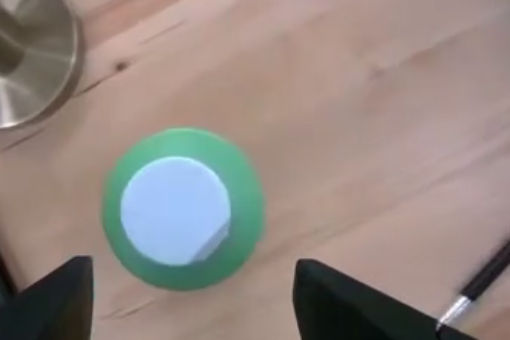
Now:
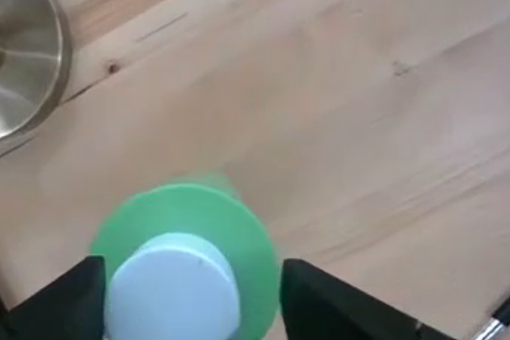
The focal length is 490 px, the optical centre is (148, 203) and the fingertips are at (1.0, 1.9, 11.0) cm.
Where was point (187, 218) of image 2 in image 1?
[187, 147]
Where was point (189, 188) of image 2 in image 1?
[192, 134]
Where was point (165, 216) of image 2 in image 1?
[165, 147]
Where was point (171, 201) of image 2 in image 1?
[170, 139]
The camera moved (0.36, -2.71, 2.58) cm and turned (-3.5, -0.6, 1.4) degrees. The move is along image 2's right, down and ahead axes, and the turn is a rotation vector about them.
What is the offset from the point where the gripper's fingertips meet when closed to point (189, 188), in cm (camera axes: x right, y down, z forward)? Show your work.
Match in image 1: (192, 134)
Lens distortion: small
Without the rotation = (192, 134) rotated by (3.5, 0.6, -1.4) degrees = (196, 102)
Shift in y = 102 - 188 = -86 px
Pixels from centre = 102 - 203 = -101 px
Depth = (focal length · move down - pixels from centre · move ahead) / shift = (490 · (-2.71) - (-101) · 2.58) / (-86) = (-1327.9 - (-260.58)) / (-86) = -1067.32 / (-86) = 12.4 cm
Right of the camera = (x - centre x) · depth / focal length = (189 - 148) · 12.4 / 490 = 1.0 cm
Down from the camera = (y - centre y) · depth / focal length = (188 - 203) · 12.4 / 490 = -0.4 cm
From the fingertips = (right, down, depth) - fingertips = (1.0, -0.4, 12.4) - (1.0, 1.9, 11.0) = (0.0, -2.3, 1.4) cm
Is that point where the fingertips would close? no
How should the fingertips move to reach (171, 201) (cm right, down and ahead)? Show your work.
Match in image 1: (170, 139)
Lens distortion: small
Without the rotation = (170, 139) rotated by (3.5, 0.6, -1.4) degrees = (173, 108)
Shift in y = 108 - 201 = -93 px
Pixels from centre = 108 - 203 = -95 px
Depth = (focal length · move down - pixels from centre · move ahead) / shift = (490 · (-2.71) - (-95) · 2.58) / (-93) = (-1327.9 - (-245.1)) / (-93) = -1082.8 / (-93) = 11.6 cm
Right of the camera = (x - centre x) · depth / focal length = (171 - 148) · 11.6 / 490 = 0.5 cm
Down from the camera = (y - centre y) · depth / focal length = (201 - 203) · 11.6 / 490 = 0.0 cm
From the fingertips = (right, down, depth) - fingertips = (0.5, 0.0, 11.6) - (1.0, 1.9, 11.0) = (-0.5, -1.9, 0.6) cm
Is that point where the fingertips would close? maybe
